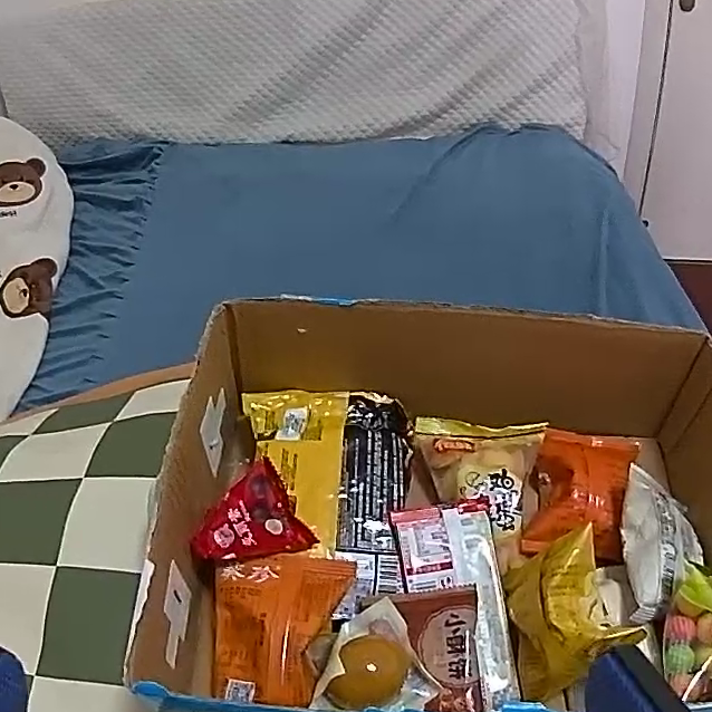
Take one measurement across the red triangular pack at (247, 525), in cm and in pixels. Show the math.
Physical size: about 6.4 cm
Endpoints: (193, 558), (291, 499)
Size in the image = sqrt((291 - 193)^2 + (558 - 499)^2) = 114 px
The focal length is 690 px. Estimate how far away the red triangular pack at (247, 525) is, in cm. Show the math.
Distance from the camera = focal length * physical size / size in the image = 690 * 6.4 / 114 = 38.7 cm
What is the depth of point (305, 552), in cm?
39.1
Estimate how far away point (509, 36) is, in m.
1.382
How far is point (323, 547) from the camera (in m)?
0.393
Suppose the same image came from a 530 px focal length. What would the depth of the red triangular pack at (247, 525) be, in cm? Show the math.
Distance from the camera = focal length * physical size / size in the image = 530 * 6.4 / 114 = 29.8 cm
